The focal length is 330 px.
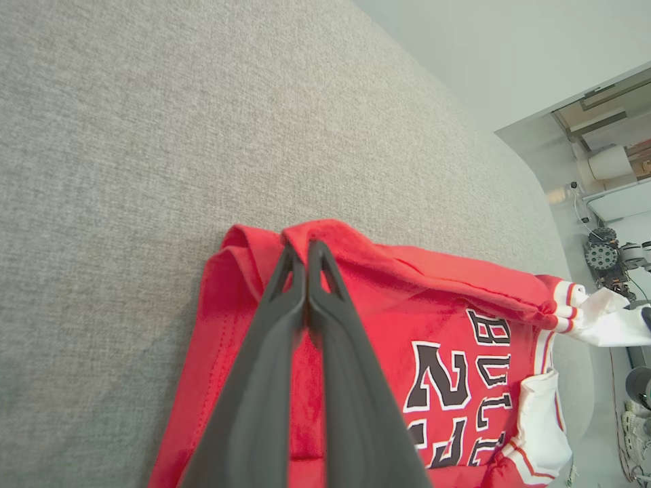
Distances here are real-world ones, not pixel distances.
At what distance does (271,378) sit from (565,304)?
312 mm

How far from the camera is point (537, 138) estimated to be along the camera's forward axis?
267.5 cm

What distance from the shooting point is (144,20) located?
0.449ft

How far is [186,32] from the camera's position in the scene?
0.495 feet

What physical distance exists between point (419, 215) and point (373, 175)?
53 millimetres

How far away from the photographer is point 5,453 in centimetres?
8.5

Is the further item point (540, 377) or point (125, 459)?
point (540, 377)

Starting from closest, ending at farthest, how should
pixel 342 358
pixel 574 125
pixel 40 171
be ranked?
pixel 342 358 → pixel 40 171 → pixel 574 125

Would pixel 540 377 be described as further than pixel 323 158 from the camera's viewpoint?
Yes

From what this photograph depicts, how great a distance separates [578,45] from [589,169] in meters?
3.452

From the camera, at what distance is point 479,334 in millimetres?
275

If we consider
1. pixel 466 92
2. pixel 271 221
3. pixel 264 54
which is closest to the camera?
pixel 271 221

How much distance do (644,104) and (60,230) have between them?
157.22 inches

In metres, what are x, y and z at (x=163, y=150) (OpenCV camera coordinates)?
(-0.066, -0.038, 0.130)

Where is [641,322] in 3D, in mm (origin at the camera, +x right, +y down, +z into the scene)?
(281, 70, 311)

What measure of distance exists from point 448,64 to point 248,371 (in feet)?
2.733

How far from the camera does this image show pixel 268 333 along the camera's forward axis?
7.0cm

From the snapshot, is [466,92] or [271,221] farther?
[466,92]

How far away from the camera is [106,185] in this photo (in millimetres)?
113

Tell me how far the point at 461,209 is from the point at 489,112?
702 millimetres

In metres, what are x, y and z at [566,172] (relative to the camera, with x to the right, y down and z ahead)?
(2.037, -0.608, 2.943)

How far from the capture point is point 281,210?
0.165 metres

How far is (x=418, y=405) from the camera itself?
0.211 meters
